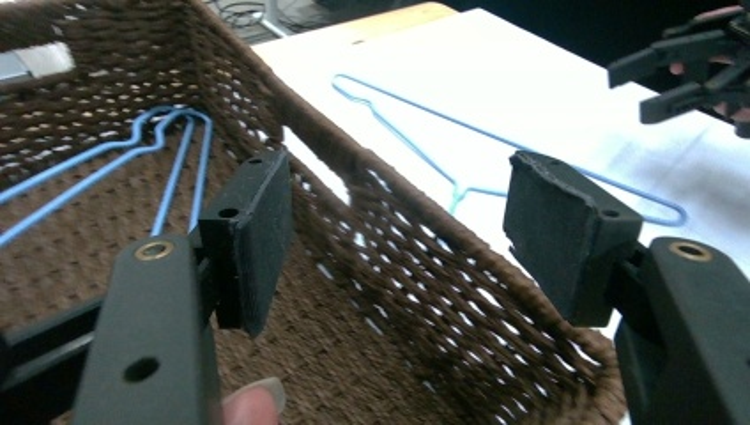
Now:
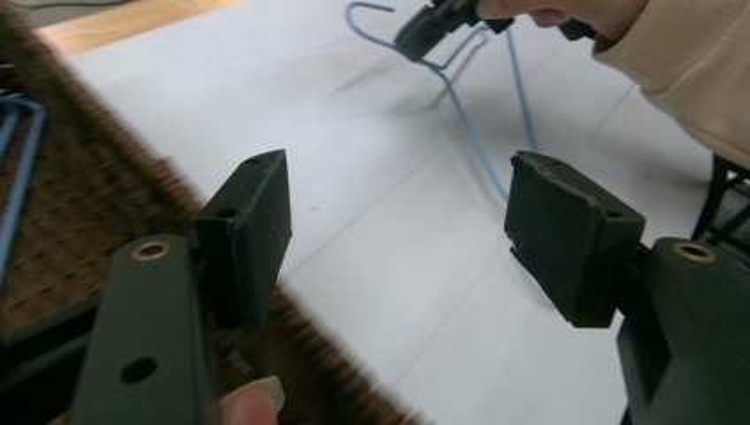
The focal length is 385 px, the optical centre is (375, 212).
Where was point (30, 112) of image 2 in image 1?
[203, 121]
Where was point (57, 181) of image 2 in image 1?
[225, 175]
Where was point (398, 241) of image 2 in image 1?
[497, 247]
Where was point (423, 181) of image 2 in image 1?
hidden
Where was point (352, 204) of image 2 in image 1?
[456, 214]
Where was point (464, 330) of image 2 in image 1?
hidden
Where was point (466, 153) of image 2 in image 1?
hidden
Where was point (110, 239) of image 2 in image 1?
hidden
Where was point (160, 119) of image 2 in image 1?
hidden
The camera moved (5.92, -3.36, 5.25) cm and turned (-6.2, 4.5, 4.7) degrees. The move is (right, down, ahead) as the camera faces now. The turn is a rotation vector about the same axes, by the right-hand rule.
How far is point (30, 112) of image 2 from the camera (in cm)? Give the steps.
In image 1: (203, 121)
Lens distortion: small
Corrected for the turn = (203, 121) rotated by (6.2, -4.5, -4.7) degrees = (150, 88)
Parallax in x = 150 - 30 = 120 px
Pixels from centre = 150 - 375 = -225 px
Depth = (focal length × move right - pixels from centre × move ahead) / parallax = (385 × 5.92 - (-225) × 5.25) / 120 = (2279.2 - (-1181.25)) / 120 = 3460.45 / 120 = 28.8 cm
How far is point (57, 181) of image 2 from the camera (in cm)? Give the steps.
In image 1: (225, 175)
Lens distortion: small
Corrected for the turn = (225, 175) rotated by (6.2, -4.5, -4.7) degrees = (182, 145)
Parallax in x = 182 - 57 = 125 px
Pixels from centre = 182 - 375 = -193 px
Depth = (focal length × move right - pixels from centre × move ahead) / parallax = (385 × 5.92 - (-193) × 5.25) / 125 = (2279.2 - (-1013.25)) / 125 = 3292.45 / 125 = 26.3 cm
